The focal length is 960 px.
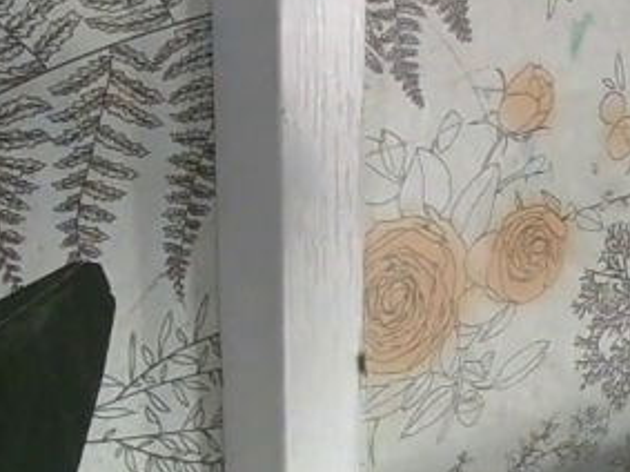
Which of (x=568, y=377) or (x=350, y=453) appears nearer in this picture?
(x=350, y=453)

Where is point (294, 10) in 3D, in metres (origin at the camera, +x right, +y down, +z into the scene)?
(-0.003, -0.038, 0.161)

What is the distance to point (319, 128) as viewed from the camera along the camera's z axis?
170 mm

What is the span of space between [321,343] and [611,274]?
11.4cm

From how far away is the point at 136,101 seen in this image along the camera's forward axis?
6.98 inches

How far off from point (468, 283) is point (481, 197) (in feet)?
0.071

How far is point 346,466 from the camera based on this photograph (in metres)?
0.193

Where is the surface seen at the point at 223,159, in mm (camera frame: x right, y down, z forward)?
(-17, -15, 184)

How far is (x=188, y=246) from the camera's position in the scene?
19.1 cm

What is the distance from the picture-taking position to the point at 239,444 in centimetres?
20.0

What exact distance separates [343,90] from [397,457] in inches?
4.08

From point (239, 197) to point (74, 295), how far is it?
52 millimetres

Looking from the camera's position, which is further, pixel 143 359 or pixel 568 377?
pixel 568 377

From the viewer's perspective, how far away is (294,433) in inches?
7.27

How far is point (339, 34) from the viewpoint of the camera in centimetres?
16.7

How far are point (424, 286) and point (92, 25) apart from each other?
0.325ft

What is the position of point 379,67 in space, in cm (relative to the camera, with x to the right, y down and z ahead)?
(1.4, -3.6, 20.4)

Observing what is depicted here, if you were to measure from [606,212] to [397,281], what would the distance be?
71mm

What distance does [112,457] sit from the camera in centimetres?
19.5

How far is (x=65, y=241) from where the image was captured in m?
0.178
